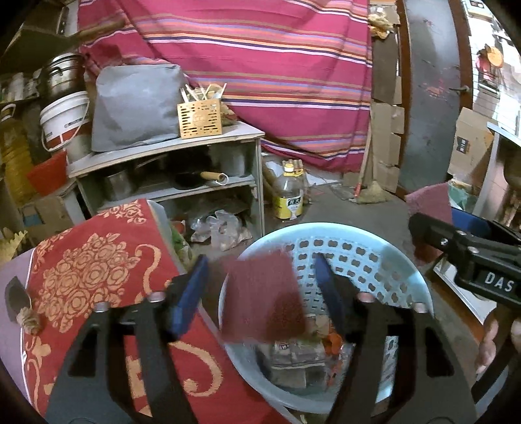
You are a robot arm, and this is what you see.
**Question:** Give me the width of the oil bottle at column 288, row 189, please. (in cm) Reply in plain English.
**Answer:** Width-wise, the oil bottle at column 288, row 189 comes in at 16.2 cm.

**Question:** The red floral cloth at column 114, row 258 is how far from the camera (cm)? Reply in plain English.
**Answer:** In this image, the depth of the red floral cloth at column 114, row 258 is roughly 25.1 cm.

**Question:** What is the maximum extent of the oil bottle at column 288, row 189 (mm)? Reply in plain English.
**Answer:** Taking its longest dimension, the oil bottle at column 288, row 189 measures about 312 mm.

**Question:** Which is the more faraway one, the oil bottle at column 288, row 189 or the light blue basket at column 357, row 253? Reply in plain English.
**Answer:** Of the oil bottle at column 288, row 189 and the light blue basket at column 357, row 253, the one farther from the camera is the oil bottle.

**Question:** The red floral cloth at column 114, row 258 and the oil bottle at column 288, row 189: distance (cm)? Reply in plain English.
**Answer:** The oil bottle at column 288, row 189 lies at a distance from the red floral cloth at column 114, row 258 of about 90.3 cm.

